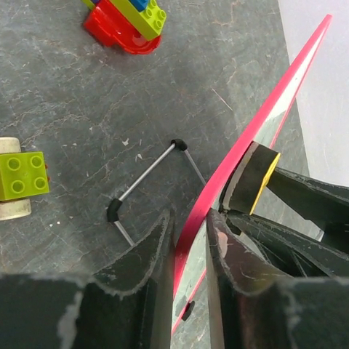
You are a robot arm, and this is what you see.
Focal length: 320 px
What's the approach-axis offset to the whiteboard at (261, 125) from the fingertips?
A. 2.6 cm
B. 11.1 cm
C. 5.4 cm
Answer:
C
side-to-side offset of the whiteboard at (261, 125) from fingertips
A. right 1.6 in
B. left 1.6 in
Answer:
A
